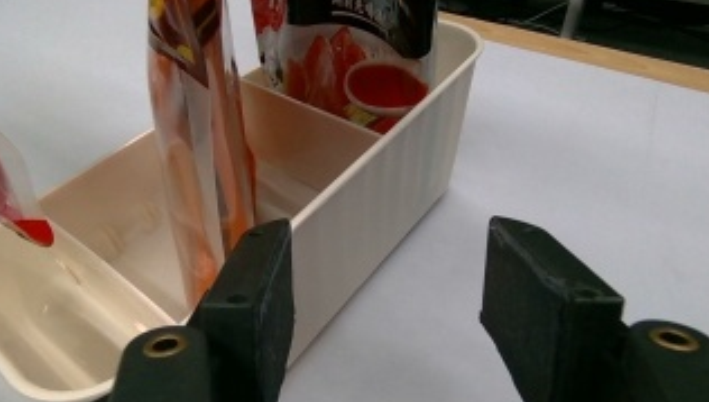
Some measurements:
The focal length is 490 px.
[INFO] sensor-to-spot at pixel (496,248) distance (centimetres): 9.4
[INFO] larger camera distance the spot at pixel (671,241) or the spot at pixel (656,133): spot at pixel (656,133)
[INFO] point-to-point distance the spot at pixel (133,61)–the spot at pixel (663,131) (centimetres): 42.6
